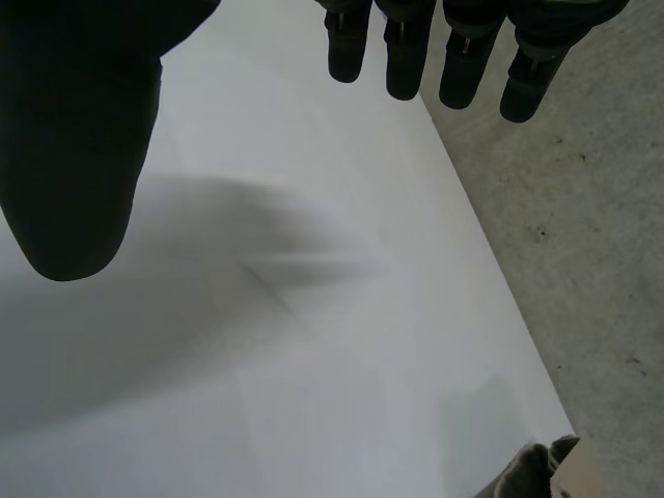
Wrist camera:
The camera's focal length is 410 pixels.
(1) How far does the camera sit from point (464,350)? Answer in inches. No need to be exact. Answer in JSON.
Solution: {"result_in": 15}
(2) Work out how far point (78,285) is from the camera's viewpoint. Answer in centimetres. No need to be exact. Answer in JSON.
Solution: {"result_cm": 16}
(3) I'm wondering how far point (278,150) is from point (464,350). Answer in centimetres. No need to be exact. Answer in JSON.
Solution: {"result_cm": 26}
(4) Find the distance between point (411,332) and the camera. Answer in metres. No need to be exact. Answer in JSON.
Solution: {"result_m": 0.33}
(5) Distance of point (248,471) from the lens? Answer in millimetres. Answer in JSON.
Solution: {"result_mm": 175}
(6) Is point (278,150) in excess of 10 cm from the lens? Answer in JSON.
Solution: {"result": true}
